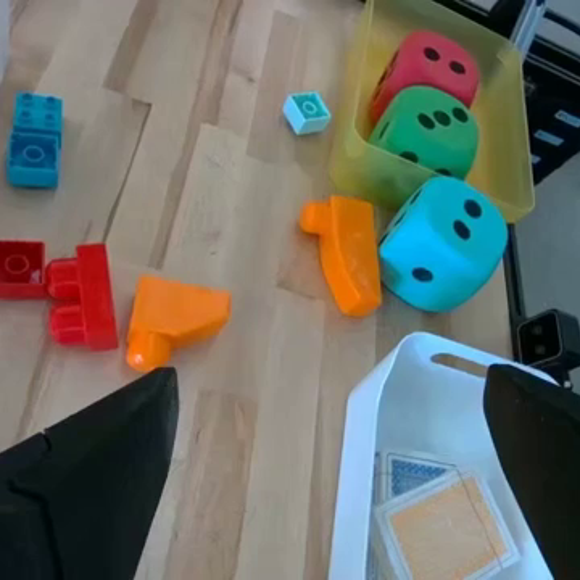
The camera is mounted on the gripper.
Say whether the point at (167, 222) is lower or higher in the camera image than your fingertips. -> In the camera image, the point at (167, 222) appears higher than the fingertips.
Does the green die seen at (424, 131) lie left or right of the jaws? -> I'd say right.
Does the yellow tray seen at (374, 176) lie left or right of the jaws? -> I'd say right.
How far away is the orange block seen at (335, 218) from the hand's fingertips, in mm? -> Around 326 mm, I'd say.
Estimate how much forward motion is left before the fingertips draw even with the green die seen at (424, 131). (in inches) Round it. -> It's 14 in.
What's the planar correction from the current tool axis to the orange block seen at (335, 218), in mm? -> It's 27 mm to the right and 31 mm down.
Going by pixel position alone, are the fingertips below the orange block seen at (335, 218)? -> Yes.
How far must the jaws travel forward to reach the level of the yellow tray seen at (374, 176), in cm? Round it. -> 36 cm along the approach axis.
